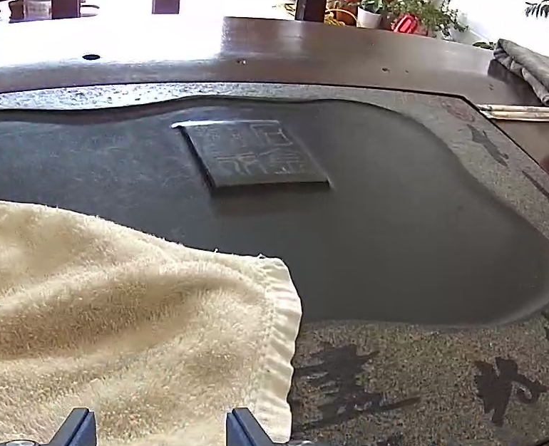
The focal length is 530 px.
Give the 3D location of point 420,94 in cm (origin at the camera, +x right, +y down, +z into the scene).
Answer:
(17.0, -14.7, 58.3)

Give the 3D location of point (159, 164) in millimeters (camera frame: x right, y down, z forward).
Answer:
(-80, -42, 367)

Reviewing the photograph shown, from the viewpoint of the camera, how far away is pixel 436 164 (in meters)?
0.454

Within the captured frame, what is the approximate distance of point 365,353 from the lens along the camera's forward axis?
26.1 centimetres

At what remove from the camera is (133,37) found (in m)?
0.557

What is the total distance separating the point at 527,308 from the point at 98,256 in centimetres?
26.9

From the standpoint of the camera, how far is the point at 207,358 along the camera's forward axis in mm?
218

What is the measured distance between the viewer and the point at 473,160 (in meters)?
0.480

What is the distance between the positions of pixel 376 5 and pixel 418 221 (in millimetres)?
3145

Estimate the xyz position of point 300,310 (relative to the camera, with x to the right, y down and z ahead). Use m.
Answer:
(0.013, 0.043, 0.263)

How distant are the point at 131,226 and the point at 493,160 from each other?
359mm

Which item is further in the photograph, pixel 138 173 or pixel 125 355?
pixel 138 173

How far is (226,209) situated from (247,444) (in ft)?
0.803

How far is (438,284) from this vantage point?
322 millimetres

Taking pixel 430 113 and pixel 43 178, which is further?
pixel 430 113

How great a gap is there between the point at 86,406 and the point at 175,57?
0.415 metres

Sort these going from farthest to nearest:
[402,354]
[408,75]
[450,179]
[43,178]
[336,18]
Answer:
[336,18] > [408,75] > [450,179] > [43,178] > [402,354]

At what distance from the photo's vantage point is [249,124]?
0.431 meters

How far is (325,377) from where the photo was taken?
9.60 inches

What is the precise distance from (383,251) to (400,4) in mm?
3178

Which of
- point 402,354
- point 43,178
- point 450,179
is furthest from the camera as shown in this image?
point 450,179

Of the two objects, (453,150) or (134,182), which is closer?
(134,182)

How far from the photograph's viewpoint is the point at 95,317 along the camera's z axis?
222 millimetres
